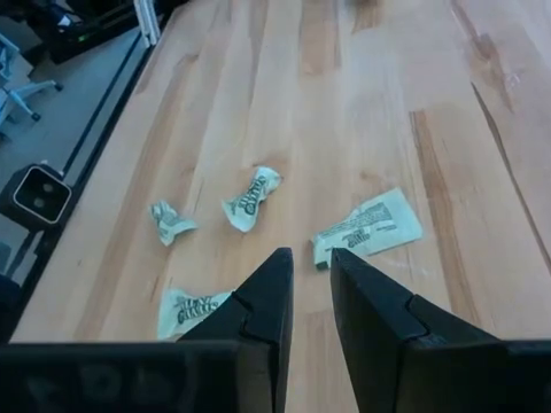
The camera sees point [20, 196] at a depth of 12.7 inches.
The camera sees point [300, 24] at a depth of 15.7 inches.
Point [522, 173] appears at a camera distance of 7.7 inches.
